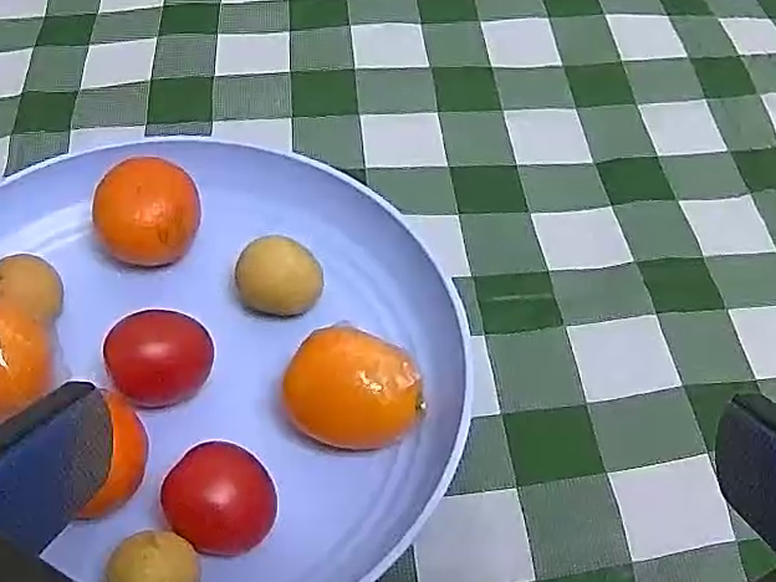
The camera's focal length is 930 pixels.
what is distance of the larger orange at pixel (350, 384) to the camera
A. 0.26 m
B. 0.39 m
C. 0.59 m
A

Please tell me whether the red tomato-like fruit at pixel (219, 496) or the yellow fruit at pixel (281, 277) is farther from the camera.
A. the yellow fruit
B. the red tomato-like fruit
A

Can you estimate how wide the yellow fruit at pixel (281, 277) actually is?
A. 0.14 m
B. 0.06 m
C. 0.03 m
C

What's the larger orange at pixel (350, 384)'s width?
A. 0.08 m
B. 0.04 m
B

